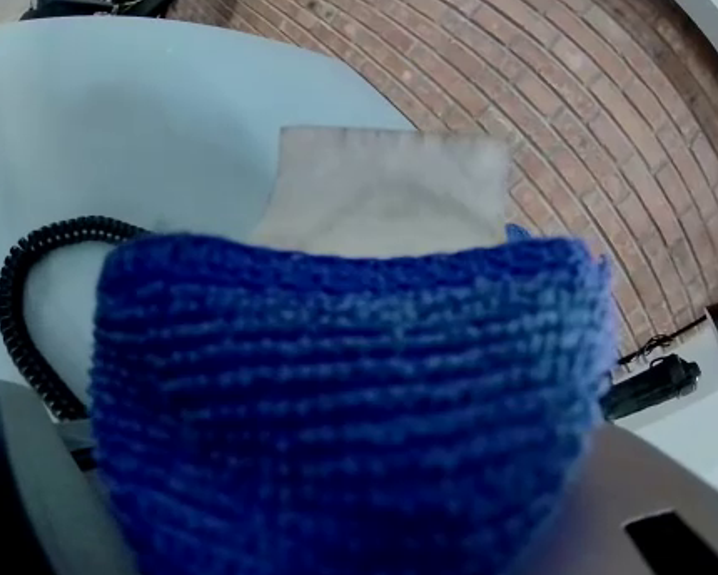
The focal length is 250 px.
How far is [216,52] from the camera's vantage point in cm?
24.4

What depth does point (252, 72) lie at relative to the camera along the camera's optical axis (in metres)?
0.266

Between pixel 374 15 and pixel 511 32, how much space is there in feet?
1.233

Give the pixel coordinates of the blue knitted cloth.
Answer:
[343, 433]

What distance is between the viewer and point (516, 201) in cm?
50.6

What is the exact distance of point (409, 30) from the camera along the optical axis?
0.427m

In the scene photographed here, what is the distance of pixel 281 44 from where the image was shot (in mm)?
379

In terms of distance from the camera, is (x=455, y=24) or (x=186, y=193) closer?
(x=186, y=193)

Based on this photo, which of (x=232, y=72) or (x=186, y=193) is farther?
(x=232, y=72)

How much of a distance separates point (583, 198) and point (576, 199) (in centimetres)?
1.6

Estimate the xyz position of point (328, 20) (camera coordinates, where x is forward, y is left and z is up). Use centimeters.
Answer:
(51.0, 11.5, 80.0)

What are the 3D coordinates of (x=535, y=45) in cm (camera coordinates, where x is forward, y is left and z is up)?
(30.9, -37.7, 50.4)

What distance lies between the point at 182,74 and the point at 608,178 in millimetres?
769

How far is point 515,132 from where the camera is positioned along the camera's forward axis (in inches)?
17.09

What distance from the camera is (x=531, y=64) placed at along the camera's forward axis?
13.22 inches

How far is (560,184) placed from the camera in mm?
431

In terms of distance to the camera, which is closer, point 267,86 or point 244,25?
point 267,86

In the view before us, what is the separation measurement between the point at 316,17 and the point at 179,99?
0.748 metres
